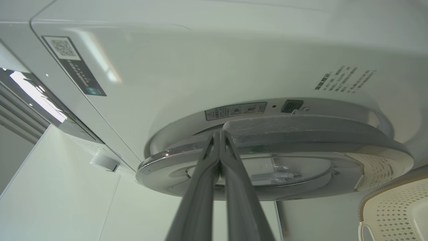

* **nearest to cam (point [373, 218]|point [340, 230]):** point [373, 218]
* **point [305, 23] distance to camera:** 9.8 centimetres
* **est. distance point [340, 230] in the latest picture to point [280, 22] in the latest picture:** 82.7 centimetres
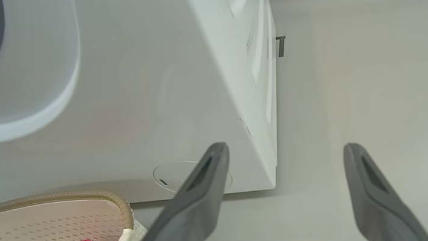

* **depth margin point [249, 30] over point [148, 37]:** 16.0 centimetres
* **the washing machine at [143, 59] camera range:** 28.3 centimetres
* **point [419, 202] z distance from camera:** 38.2 centimetres
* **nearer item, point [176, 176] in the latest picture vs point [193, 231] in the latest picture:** point [193, 231] in the latest picture
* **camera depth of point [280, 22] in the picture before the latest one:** 9.9 centimetres
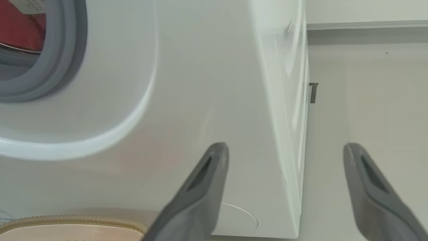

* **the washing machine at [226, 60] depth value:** 24.5 centimetres
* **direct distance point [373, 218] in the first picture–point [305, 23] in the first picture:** 51.9 centimetres
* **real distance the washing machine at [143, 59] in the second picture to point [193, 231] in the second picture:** 22.6 centimetres
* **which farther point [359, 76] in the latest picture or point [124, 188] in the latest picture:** point [359, 76] in the latest picture
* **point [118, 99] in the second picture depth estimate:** 32.5 centimetres
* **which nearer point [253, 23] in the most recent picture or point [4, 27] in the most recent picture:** point [253, 23] in the most recent picture
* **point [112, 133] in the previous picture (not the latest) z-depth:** 36.9 centimetres
